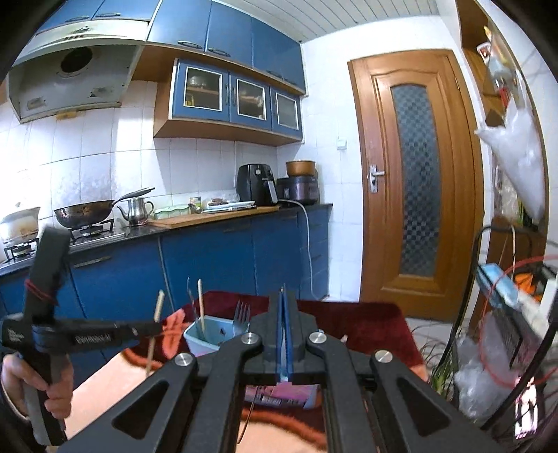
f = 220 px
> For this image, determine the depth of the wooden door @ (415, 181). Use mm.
1093
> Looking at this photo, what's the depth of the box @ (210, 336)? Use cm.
31.7
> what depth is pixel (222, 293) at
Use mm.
613
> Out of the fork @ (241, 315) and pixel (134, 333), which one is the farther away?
fork @ (241, 315)
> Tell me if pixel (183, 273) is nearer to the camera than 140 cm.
Yes.
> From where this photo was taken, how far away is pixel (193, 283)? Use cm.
84.7
